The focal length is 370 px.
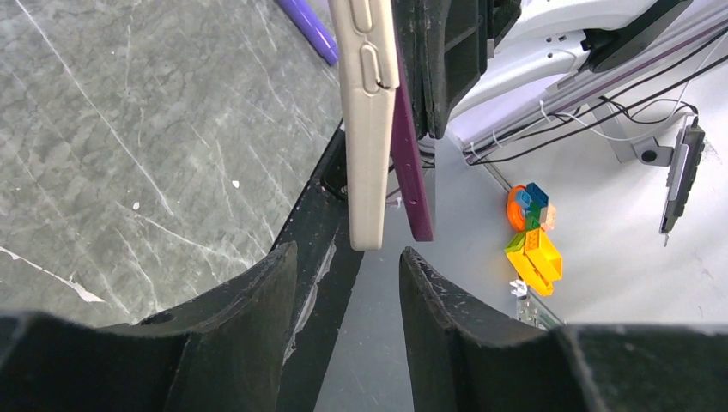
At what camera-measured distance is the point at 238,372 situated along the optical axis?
79 mm

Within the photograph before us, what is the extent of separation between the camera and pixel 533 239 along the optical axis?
78.9 centimetres

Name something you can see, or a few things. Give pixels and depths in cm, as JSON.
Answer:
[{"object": "cream case", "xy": [367, 128], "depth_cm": 9.2}, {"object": "purple phone", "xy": [410, 172], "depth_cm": 11.0}]

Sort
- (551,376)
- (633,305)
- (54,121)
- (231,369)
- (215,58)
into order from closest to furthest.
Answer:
(551,376)
(231,369)
(54,121)
(215,58)
(633,305)

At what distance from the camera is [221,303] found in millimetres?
86

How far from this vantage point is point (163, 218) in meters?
0.35

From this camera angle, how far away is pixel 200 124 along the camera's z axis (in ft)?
1.38

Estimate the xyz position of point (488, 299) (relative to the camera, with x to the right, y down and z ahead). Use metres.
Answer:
(0.233, 0.170, 0.684)

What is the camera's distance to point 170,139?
15.31 inches

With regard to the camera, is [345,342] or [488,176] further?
[488,176]

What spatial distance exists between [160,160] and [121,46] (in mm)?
136

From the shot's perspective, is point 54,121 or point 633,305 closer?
point 54,121

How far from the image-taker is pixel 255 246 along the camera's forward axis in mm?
410

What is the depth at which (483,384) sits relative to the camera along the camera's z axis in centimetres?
5.3

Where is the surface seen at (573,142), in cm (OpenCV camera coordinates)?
(54.4, -16.9, 95.0)

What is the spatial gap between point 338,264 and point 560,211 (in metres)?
0.93

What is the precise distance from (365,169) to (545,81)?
0.75 m

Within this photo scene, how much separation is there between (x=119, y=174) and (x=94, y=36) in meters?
0.16
